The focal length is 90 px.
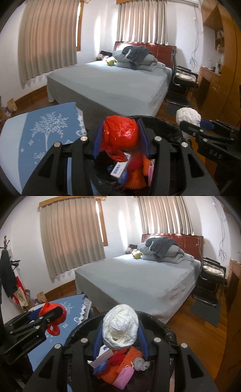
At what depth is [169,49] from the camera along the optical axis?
177.4 centimetres

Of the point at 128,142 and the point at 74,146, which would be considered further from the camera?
the point at 128,142

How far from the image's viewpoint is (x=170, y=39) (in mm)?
1720

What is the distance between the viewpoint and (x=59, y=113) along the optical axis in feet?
1.211

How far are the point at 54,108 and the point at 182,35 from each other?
8.802ft

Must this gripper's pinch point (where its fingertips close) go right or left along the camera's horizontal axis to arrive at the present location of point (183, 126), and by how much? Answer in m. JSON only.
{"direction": "right", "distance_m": 0.106}

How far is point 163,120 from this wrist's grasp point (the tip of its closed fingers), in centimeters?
27.5

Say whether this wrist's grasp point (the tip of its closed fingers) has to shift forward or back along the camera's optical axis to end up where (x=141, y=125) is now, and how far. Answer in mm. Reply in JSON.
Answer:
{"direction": "back", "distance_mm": 31}

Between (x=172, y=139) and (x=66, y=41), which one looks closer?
(x=172, y=139)

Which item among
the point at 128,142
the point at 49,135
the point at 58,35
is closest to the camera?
the point at 128,142

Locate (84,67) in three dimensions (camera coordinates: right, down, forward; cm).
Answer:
(-68.2, -59.4, 154.1)

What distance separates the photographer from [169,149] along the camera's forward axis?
0.058 m

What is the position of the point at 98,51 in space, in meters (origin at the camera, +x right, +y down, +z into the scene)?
(-0.783, -1.589, 2.714)

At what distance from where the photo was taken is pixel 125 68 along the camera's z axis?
1.501 m

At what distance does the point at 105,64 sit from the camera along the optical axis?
1.727 meters

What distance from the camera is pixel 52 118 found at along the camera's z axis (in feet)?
1.096

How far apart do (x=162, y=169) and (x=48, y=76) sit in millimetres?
1777

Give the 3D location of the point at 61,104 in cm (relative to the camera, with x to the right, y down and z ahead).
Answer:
(-33.2, 3.0, 43.0)

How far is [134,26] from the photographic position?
1.967 metres

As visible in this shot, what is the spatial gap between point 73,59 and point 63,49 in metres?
0.404

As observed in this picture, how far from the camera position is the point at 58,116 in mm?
353

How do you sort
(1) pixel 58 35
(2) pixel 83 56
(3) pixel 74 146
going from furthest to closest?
(2) pixel 83 56 → (1) pixel 58 35 → (3) pixel 74 146

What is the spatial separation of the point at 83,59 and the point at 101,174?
2762 millimetres

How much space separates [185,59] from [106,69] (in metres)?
1.895

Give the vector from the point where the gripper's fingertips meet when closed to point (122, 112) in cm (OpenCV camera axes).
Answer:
(0.3, 3.9, 39.5)

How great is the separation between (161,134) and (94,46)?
9.855 ft

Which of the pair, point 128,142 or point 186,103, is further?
point 186,103
